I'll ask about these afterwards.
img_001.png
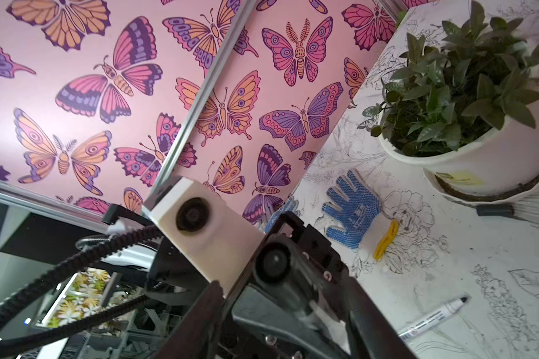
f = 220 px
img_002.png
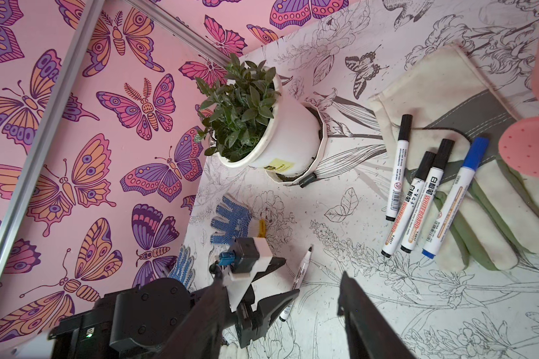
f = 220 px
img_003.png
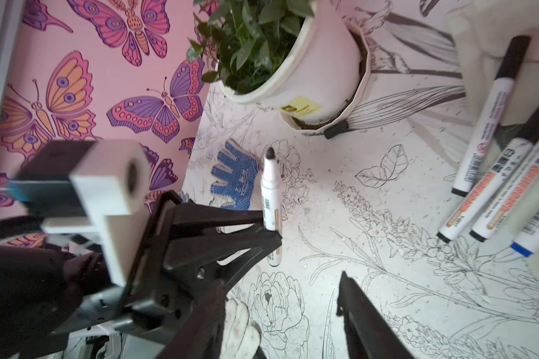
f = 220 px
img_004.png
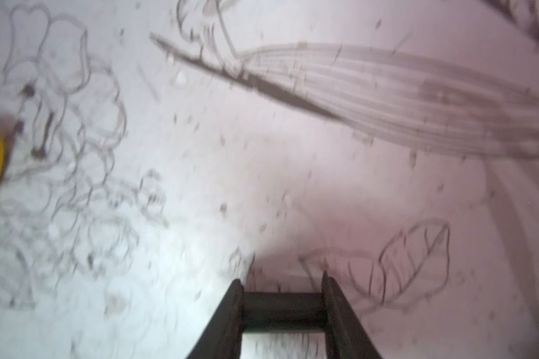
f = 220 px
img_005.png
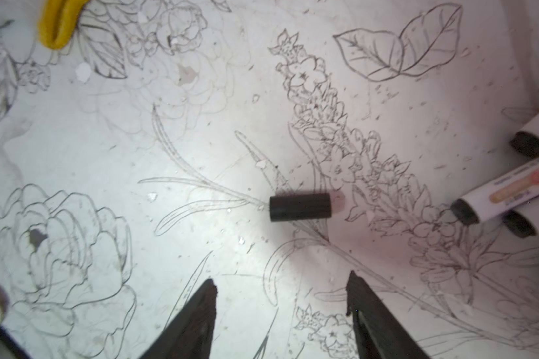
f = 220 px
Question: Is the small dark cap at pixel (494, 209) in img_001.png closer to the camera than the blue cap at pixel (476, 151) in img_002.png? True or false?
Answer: False

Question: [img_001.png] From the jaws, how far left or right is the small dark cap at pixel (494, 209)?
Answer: 0.279 meters right

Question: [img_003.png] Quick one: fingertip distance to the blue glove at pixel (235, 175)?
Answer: 0.391 meters

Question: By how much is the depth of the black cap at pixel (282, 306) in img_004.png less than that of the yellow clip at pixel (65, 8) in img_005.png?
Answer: 0.044 meters

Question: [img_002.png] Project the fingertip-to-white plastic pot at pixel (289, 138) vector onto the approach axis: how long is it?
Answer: 0.275 meters

